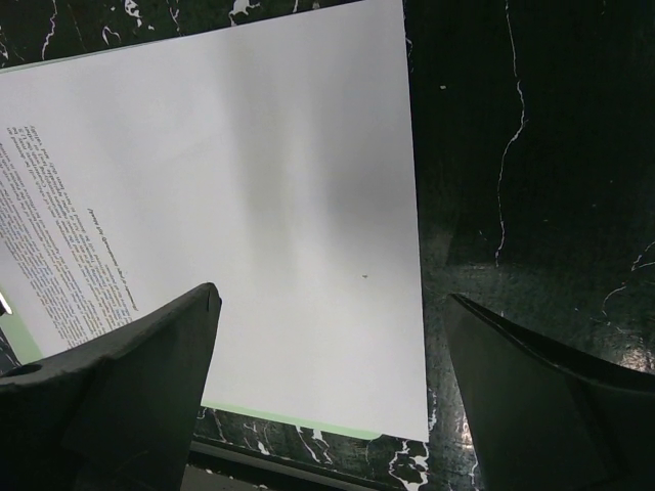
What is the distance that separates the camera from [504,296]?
0.163 metres

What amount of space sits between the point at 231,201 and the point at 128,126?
0.058 m

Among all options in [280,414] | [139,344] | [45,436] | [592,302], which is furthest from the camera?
[280,414]

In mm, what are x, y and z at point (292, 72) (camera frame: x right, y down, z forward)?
(-14, -65, 145)

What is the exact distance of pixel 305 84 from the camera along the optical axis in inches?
5.75

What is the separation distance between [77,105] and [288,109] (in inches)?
4.24

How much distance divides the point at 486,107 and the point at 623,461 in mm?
106

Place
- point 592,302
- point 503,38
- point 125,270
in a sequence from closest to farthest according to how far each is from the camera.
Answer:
point 503,38 → point 592,302 → point 125,270

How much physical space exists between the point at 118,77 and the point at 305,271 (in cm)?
11.8

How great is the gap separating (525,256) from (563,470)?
0.093 m

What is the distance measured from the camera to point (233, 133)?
6.52 inches

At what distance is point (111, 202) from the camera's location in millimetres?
209

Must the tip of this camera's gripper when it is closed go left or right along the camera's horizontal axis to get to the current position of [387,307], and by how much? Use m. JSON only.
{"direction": "right", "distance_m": 0.027}

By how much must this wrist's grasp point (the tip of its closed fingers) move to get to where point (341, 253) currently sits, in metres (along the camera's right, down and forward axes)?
(0.006, -0.018, 0.028)

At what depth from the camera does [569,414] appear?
0.229 ft

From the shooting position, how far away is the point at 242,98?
157 mm

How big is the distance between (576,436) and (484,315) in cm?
4.7

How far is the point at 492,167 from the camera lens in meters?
0.140

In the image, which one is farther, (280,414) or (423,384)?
(280,414)

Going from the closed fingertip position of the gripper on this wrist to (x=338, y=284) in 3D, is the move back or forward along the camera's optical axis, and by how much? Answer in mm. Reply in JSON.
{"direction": "forward", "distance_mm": 38}

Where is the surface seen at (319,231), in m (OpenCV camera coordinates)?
(-0.005, -0.008, 0.175)

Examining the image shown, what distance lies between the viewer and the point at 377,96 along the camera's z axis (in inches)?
5.51

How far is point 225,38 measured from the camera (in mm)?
147

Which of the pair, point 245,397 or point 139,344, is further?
point 245,397

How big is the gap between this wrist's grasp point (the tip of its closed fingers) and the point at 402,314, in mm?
49

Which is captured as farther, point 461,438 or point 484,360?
point 461,438

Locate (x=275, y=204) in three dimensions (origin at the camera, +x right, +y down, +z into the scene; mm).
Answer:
(-24, -20, 176)
